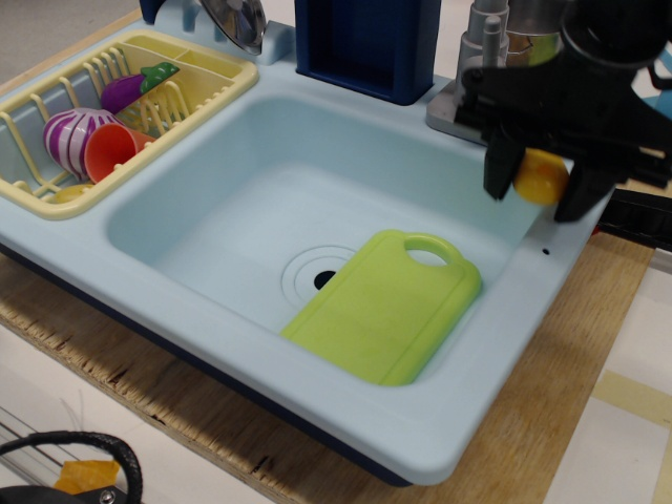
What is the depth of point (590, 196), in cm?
30.0
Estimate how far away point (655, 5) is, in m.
0.214
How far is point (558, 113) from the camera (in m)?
0.271
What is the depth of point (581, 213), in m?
0.314
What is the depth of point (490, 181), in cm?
32.1
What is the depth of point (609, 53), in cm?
23.2
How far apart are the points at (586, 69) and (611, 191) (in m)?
0.069
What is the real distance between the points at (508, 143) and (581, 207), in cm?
5.2
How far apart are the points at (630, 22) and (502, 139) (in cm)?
8.2
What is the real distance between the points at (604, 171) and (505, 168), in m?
0.045
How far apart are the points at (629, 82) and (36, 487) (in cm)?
29.3
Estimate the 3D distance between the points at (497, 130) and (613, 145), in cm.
5.1
